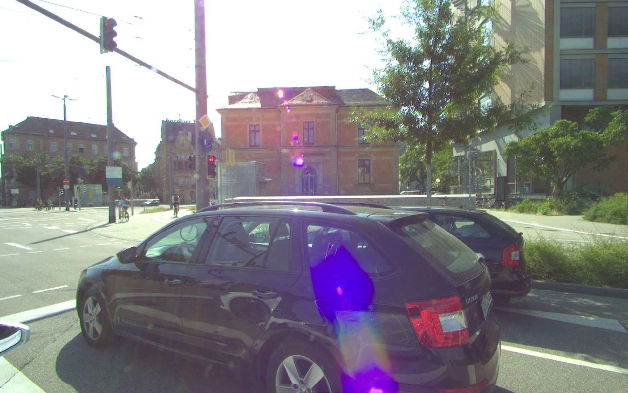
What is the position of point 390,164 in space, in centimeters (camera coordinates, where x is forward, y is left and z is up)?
(3578, -850, 406)

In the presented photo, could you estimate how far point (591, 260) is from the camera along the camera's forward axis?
5.75m

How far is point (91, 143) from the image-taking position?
7853 cm

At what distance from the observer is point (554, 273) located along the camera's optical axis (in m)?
5.88

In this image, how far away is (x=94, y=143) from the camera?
7893 cm

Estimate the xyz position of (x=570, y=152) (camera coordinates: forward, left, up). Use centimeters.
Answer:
(1980, -1582, 296)

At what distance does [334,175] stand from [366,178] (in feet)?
24.2

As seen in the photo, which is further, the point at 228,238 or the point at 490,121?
the point at 490,121

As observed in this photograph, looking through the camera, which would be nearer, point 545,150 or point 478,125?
point 478,125

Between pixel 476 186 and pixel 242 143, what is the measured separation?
82.0 feet

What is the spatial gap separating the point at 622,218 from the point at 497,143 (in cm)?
1783

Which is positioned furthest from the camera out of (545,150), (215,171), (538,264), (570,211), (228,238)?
(545,150)

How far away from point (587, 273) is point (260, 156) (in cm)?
3320

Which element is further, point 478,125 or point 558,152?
point 558,152

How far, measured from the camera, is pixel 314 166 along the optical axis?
35.4 meters

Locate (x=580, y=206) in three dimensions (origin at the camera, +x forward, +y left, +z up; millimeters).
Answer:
(19460, -16134, -233)

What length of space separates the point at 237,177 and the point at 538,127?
2398 centimetres

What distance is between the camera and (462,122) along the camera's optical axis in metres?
6.65

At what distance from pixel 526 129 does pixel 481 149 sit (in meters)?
28.4

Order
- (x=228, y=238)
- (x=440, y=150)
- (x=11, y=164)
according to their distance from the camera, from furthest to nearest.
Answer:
1. (x=11, y=164)
2. (x=440, y=150)
3. (x=228, y=238)

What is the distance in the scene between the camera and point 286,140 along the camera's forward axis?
35482mm

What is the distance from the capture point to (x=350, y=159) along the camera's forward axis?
36.0 meters

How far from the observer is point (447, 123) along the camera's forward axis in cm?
648
